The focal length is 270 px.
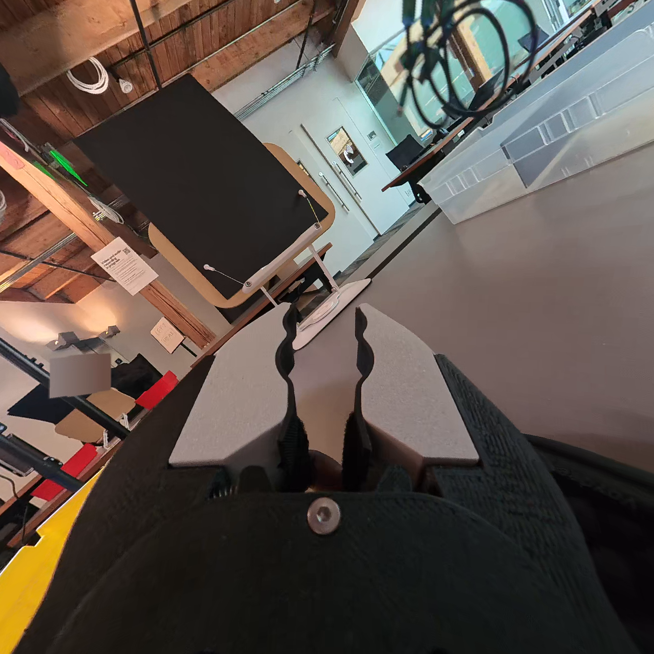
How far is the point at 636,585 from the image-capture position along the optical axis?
0.079m

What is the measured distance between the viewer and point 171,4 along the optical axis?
2.460m

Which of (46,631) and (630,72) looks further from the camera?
(630,72)

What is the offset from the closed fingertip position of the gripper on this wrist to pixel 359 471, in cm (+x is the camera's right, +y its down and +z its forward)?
(2.4, 11.1, 4.9)

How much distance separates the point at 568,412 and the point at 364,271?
1.996 feet

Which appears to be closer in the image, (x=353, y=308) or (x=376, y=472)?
(x=376, y=472)

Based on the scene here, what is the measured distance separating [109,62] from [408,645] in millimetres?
4474

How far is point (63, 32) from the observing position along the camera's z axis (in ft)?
7.167

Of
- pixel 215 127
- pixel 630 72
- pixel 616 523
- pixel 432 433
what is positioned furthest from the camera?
pixel 215 127

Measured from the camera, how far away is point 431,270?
16.58 inches

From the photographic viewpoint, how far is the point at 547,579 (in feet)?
0.138

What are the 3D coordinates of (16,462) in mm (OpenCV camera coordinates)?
(-2423, 1058, 2139)

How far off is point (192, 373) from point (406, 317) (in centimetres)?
30.6

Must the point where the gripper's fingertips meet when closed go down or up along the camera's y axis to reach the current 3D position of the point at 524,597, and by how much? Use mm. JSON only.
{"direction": "down", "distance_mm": 49}

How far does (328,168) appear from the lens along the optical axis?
4949mm

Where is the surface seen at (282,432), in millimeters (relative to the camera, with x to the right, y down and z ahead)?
(-11, 27, 69)

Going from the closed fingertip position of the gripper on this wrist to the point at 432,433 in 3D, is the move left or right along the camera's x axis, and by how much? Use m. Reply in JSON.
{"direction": "right", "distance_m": 0.027}

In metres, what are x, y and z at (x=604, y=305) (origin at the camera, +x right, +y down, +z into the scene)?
(0.180, -0.014, 0.178)

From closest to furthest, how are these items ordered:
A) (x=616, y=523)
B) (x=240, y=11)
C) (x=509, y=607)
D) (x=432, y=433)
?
(x=509, y=607), (x=432, y=433), (x=616, y=523), (x=240, y=11)

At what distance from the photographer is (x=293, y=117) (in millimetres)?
4681

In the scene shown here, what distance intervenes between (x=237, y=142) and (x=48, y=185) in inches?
105.58

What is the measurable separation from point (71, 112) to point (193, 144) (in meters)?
3.920

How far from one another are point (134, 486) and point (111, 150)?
2.391 feet

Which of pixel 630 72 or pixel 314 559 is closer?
pixel 314 559

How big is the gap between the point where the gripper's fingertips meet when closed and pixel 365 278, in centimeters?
53.9

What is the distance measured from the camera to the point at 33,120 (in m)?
2.736

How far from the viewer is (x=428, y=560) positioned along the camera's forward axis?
4.4 centimetres
